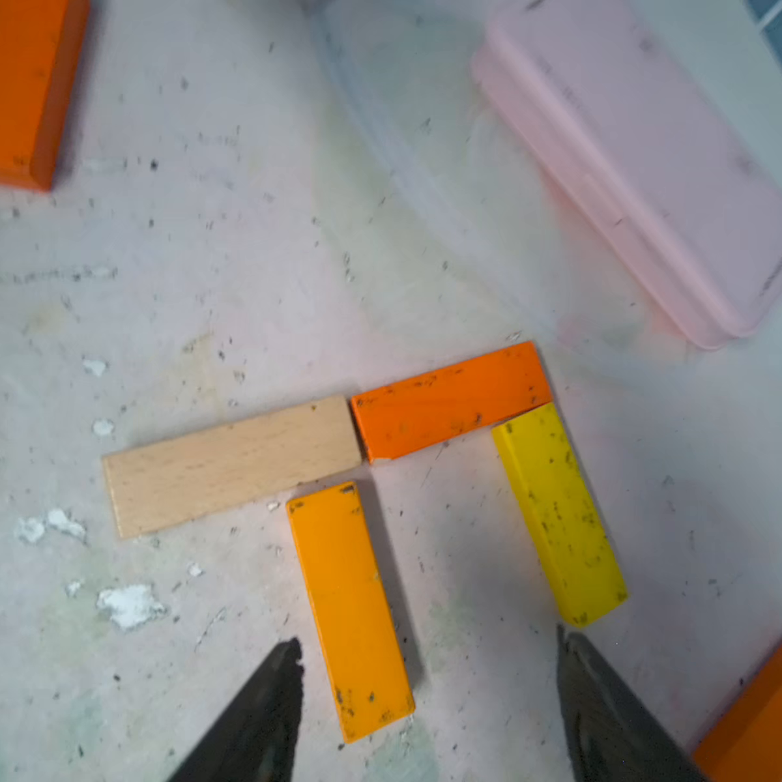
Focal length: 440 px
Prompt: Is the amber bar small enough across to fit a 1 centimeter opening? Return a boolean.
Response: false

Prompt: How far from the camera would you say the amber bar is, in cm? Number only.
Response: 17.1

